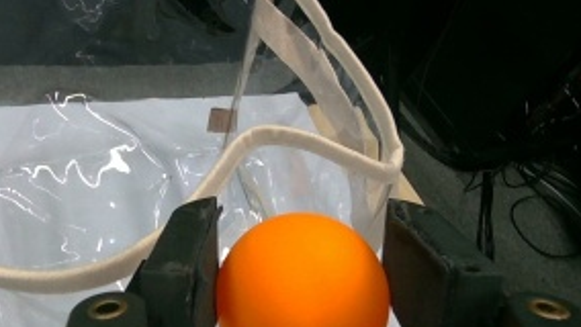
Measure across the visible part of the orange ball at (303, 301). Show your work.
Actual size ≈ 3.5 cm
Edges: (217, 301), (389, 301)
Size in the image = 389 - 217 = 172 px
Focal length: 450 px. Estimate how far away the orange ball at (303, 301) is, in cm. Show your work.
Depth = focal length * actual size / size in the image = 450 * 3.5 / 172 = 9.2 cm
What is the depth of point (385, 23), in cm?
138.3
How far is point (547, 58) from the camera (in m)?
1.247
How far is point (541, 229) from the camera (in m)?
1.495
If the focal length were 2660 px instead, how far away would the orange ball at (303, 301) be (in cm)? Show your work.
Depth = focal length * actual size / size in the image = 2660 * 3.5 / 172 = 54.1 cm
